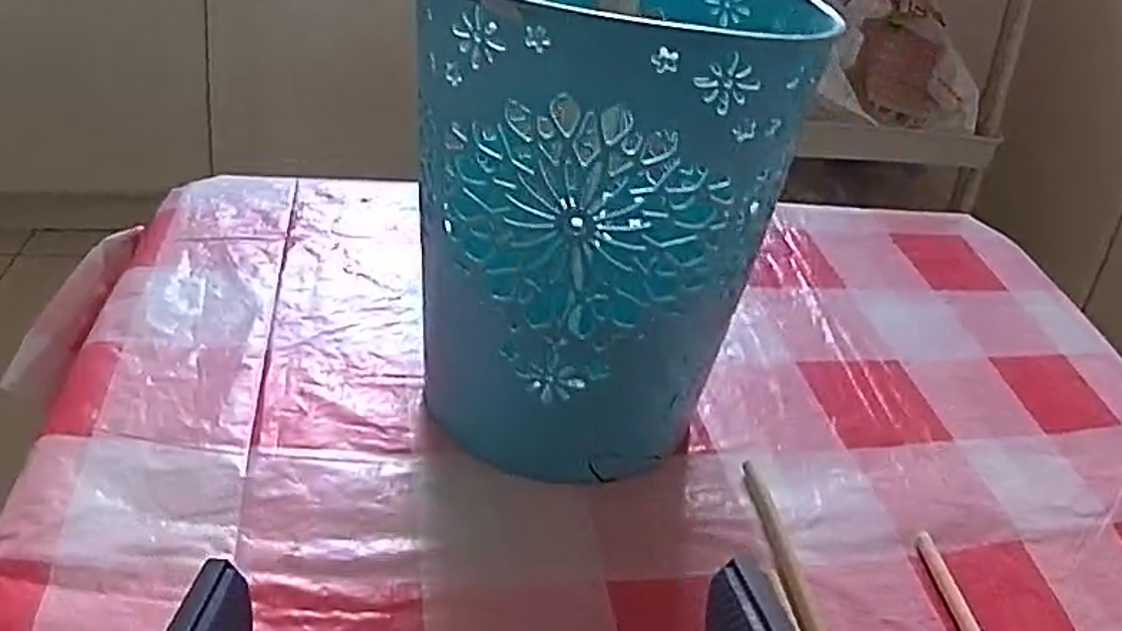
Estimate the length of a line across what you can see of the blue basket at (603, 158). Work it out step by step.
Real span ≈ 10.4 cm
Opposite edges: (422, 209), (775, 198)
Apparent span = sqrt((775 - 422)^2 + (209 - 198)^2) = 353 px
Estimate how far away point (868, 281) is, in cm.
42.4
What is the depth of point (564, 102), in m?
0.211
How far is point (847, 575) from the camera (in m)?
0.266
